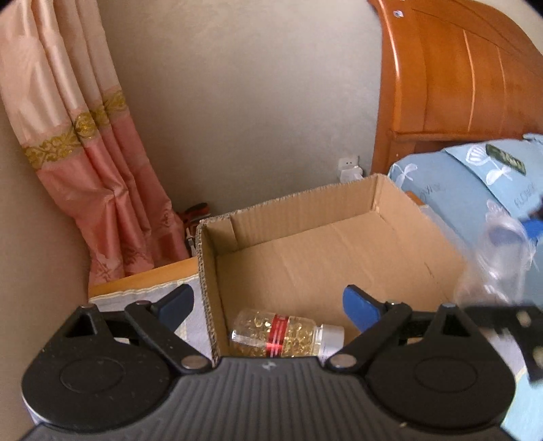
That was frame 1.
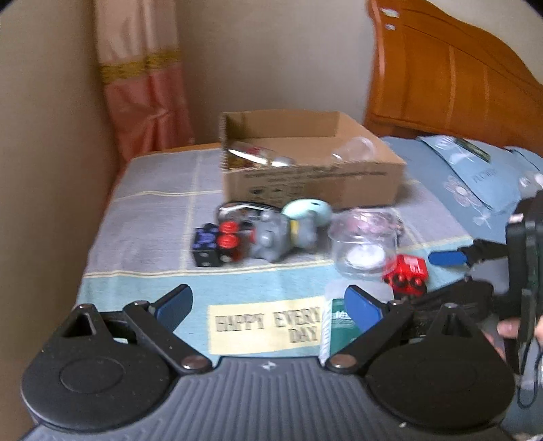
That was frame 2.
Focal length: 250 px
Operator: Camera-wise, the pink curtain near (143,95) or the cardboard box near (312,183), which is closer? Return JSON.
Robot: {"answer": "cardboard box"}
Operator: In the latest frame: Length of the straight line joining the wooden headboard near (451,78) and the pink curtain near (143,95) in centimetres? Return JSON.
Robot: {"answer_cm": 111.6}
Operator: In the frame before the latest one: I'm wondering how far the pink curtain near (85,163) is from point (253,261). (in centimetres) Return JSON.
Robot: {"answer_cm": 36.2}
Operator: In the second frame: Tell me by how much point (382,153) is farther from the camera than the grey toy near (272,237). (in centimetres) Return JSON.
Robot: {"answer_cm": 9.6}
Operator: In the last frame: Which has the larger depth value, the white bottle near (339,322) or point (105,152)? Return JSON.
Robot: {"answer": "point (105,152)"}
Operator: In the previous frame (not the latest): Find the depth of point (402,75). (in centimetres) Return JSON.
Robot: {"answer_cm": 50.6}
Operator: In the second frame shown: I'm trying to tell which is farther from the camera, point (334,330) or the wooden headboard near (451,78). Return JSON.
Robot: {"answer": "wooden headboard near (451,78)"}
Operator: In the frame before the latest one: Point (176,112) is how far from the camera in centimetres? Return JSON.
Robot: {"answer_cm": 64.0}
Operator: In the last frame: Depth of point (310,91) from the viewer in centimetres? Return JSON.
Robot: {"answer_cm": 88.8}
